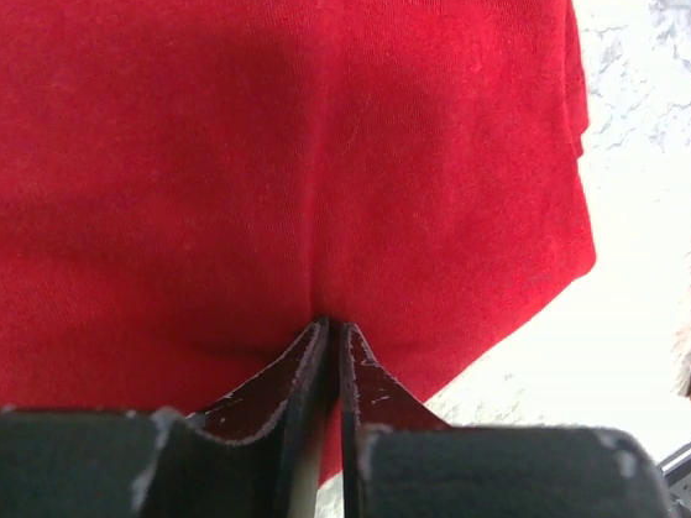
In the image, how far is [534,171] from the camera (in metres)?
0.173

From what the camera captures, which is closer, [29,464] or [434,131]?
[29,464]

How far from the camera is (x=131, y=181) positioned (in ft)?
0.376

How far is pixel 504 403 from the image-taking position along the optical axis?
0.776 ft

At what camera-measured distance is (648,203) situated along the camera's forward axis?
254mm

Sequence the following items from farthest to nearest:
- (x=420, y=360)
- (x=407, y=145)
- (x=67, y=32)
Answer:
1. (x=420, y=360)
2. (x=407, y=145)
3. (x=67, y=32)

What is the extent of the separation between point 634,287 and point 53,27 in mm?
293

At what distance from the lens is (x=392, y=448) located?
0.105 feet

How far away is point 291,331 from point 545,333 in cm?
15.0

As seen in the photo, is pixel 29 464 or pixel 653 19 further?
pixel 653 19

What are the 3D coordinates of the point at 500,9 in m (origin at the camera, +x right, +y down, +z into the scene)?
(0.048, -0.077, 0.150)

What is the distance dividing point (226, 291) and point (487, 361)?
13.7 centimetres

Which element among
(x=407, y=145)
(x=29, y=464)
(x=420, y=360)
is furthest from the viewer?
(x=420, y=360)

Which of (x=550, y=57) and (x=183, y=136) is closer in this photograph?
(x=183, y=136)

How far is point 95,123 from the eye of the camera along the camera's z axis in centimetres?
10.9

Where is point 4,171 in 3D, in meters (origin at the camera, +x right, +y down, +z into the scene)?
(-0.072, -0.019, 0.103)

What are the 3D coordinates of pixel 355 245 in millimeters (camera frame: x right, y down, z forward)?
(3, -4, 148)

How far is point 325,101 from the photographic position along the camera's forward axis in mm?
130

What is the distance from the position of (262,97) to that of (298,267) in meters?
0.047

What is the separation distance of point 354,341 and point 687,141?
24.3 centimetres

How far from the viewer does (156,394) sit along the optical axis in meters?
0.129

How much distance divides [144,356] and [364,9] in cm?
10.8

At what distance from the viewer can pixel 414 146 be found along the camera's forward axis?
5.76 inches
